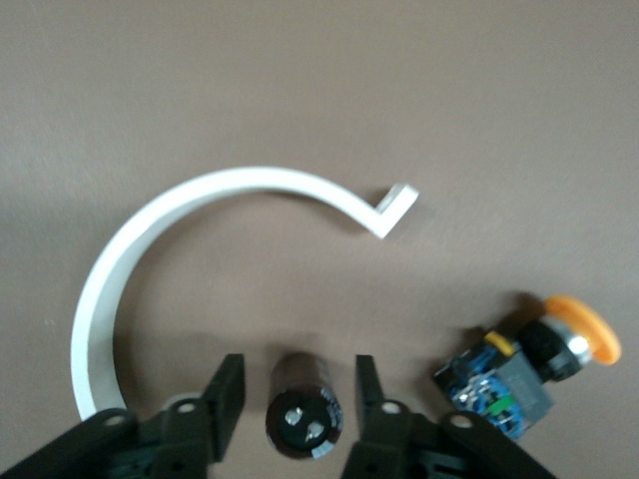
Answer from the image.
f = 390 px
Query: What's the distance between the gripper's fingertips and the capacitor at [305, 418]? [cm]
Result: About 2 cm.
